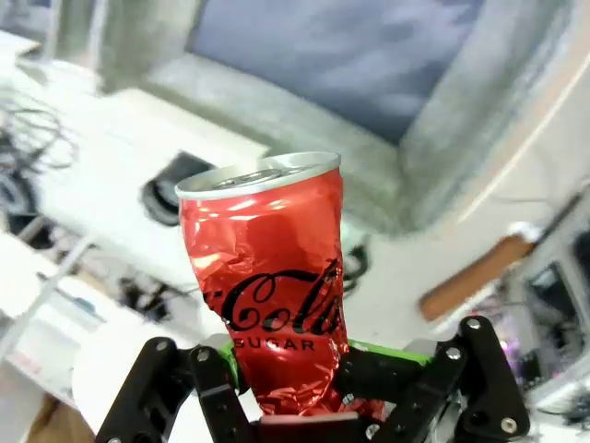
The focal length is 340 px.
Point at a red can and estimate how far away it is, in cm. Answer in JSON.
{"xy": [261, 219], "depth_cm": 9.4}
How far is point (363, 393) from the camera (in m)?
0.110
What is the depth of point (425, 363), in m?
0.104
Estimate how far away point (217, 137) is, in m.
0.240
